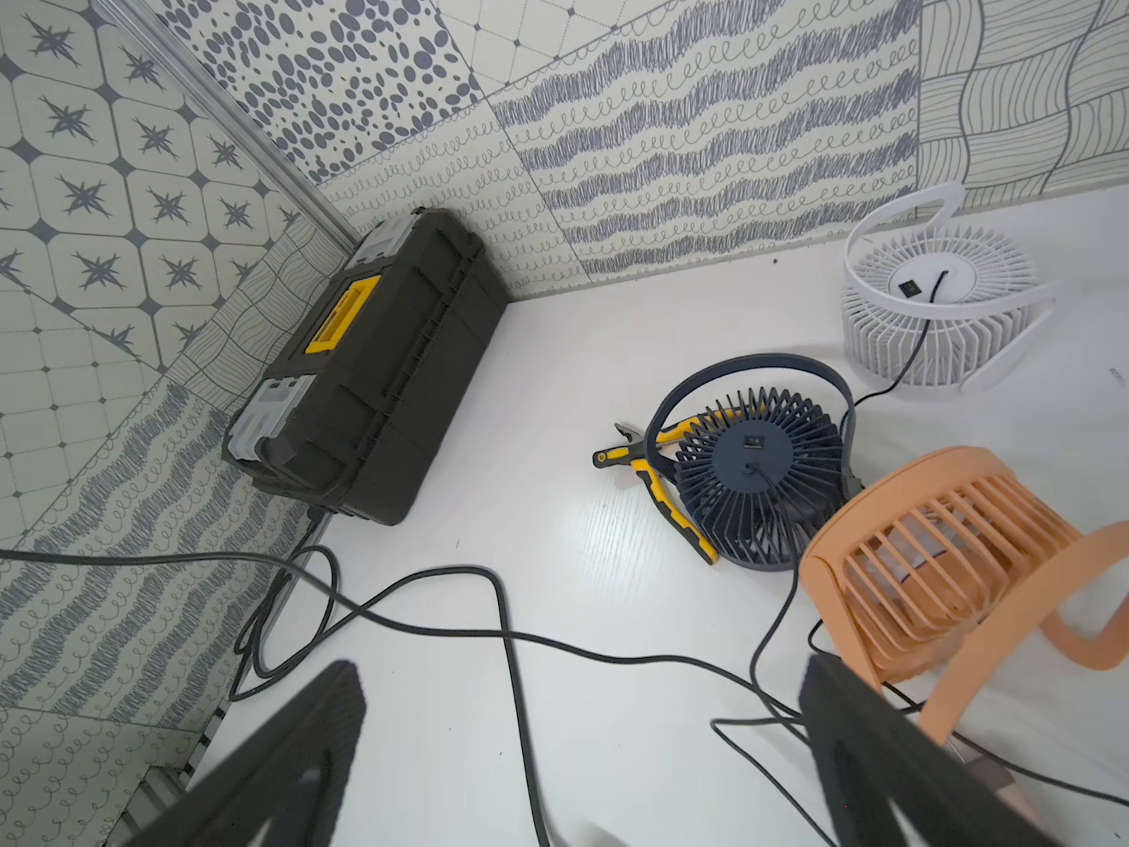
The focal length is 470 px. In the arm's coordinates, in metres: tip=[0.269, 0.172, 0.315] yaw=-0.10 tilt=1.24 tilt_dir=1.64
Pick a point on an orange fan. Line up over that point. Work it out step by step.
Orange fan: pixel (944, 562)
Going straight down, the gripper lands at: (804, 817)
Error right in the image ≈ 0.107 m
Error up in the image ≈ 0.080 m
Image right, in the arm's axes = (cos(yaw), sin(yaw)) = (cos(-0.10), sin(-0.10)) = (0.995, -0.100)
Image up, in the arm's axes = (-sin(yaw), cos(yaw)) = (0.100, 0.995)
Move = error right · image right + error up · image up = 0.107 · (0.995, -0.100) + 0.080 · (0.100, 0.995) = (0.114, 0.069) m
Goal = tip + move = (0.269, 0.172) + (0.114, 0.069) = (0.383, 0.241) m
Length of the move = √(0.114² + 0.069²) = 0.133 m
Lined up before the move (within 0.02 m)? 0.133 ≥ 0.02, so no
